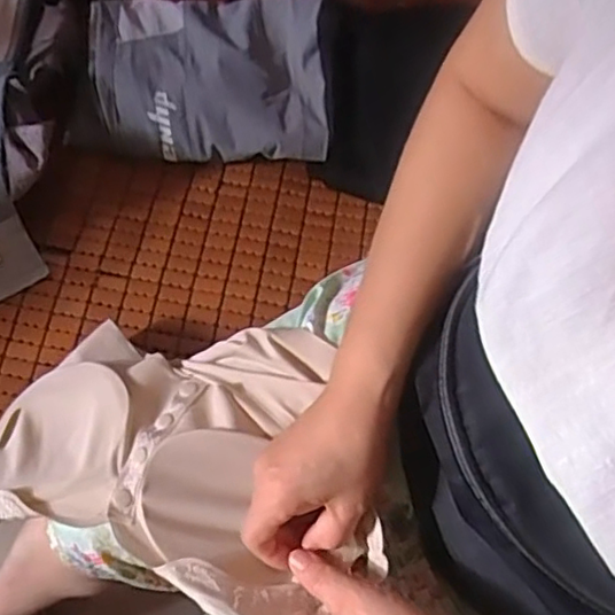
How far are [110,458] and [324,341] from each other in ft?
0.54

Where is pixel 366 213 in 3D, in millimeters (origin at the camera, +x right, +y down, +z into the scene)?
(55, -89, 697)

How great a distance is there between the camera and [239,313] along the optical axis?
2.039 feet

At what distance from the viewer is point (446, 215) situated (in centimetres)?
42.2

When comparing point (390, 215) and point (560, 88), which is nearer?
point (560, 88)

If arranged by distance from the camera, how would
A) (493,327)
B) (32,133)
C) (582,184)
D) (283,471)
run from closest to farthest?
(582,184), (493,327), (283,471), (32,133)

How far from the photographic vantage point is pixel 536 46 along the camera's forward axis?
0.35m

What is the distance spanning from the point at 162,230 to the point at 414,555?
0.37m

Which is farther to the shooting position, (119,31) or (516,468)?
(119,31)

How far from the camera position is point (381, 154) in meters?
0.71

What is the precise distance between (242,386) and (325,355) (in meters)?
0.06

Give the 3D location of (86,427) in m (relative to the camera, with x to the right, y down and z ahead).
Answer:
(-0.157, 0.085, 0.480)

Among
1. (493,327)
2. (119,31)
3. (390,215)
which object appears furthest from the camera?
(119,31)

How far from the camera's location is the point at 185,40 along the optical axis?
711mm

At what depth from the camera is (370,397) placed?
0.41 meters

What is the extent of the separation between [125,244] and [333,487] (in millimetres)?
344

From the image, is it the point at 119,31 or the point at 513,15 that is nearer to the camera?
the point at 513,15

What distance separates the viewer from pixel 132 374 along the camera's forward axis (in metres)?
0.51

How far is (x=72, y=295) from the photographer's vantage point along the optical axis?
61.3 centimetres

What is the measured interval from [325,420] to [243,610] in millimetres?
121

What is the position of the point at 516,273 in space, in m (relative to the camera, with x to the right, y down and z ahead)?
(0.094, -0.014, 0.332)

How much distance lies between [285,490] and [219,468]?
0.246ft

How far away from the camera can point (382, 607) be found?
1.243ft
